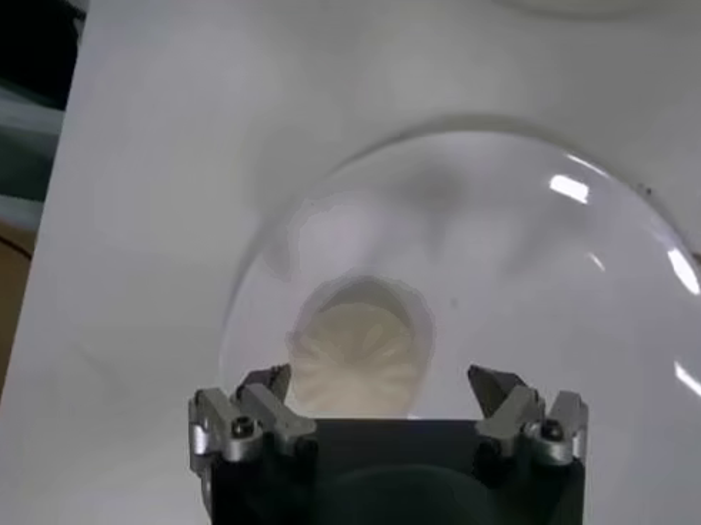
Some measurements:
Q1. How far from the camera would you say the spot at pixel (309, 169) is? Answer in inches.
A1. roughly 12.5in

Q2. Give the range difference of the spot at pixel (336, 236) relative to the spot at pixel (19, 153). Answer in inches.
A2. roughly -20.9in

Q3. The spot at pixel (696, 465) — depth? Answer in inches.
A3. roughly 11.9in

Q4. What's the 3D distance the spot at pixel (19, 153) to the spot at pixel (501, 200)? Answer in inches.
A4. roughly 34.6in

